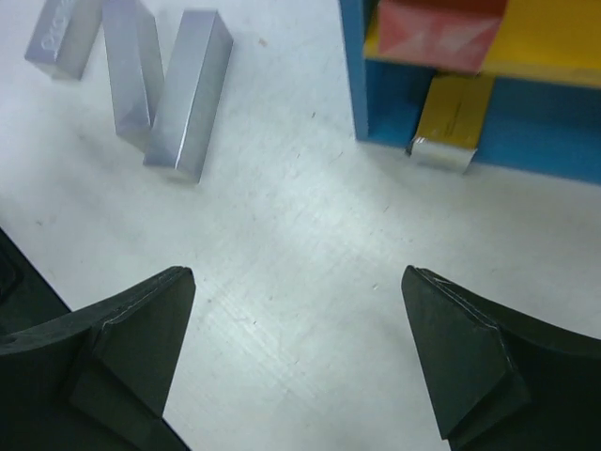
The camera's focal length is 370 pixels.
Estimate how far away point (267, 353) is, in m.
0.329
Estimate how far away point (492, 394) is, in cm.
8.4
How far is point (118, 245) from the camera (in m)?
0.382
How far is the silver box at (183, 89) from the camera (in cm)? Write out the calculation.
True span: about 5.4 cm
Edges: (164, 85), (218, 99)
Apparent span = sqrt((218 - 164)^2 + (99 - 85)^2) = 56 px
Distance = focal length * true span / apparent span = 370 * 5.4 / 56 = 35.7 cm
